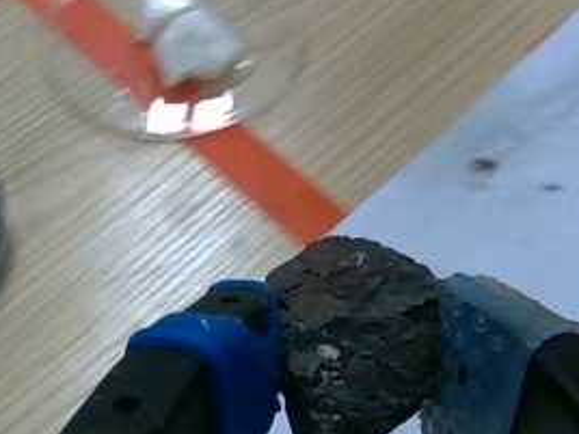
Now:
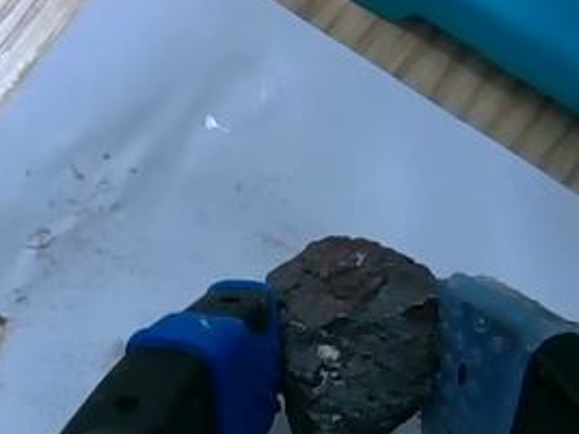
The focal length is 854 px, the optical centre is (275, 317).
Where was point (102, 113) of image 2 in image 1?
[547, 87]
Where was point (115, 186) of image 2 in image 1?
[549, 119]
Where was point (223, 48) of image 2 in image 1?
out of view
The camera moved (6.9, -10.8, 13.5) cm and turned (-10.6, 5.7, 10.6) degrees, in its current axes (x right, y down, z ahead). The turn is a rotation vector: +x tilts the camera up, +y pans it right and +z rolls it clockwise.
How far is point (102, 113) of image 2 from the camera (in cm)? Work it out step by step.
Match in image 1: (547, 87)
Lens distortion: small
Corrected for the turn = (547, 87) rotated by (10.6, -5.7, -10.6) degrees = (409, -127)
Parallax in x = 409 − 102 = 307 px
Pixels from centre = 409 − 275 = 134 px
Depth = (focal length × move right − pixels from centre × move ahead) / parallax = (854 × 6.9 − 134 × 13.5) / 307 = (5892.6 − 1809) / 307 = 4083.6 / 307 = 13.3 cm
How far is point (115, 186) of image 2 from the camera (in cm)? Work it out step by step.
Match in image 1: (549, 119)
Lens distortion: small
Corrected for the turn = (549, 119) rotated by (10.6, -5.7, -10.6) degrees = (416, -91)
Parallax in x = 416 − 115 = 301 px
Pixels from centre = 416 − 275 = 141 px
Depth = (focal length × move right − pixels from centre × move ahead) / parallax = (854 × 6.9 − 141 × 13.5) / 301 = (5892.6 − 1903.5) / 301 = 3989.1 / 301 = 13.3 cm
